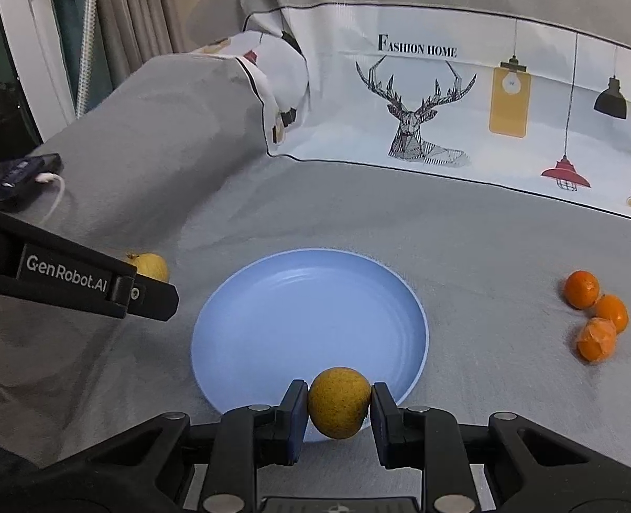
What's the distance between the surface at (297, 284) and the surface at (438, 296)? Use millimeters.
137
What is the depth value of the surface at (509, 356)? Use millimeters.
302
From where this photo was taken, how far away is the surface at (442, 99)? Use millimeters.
570
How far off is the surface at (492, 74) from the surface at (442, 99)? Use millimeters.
94
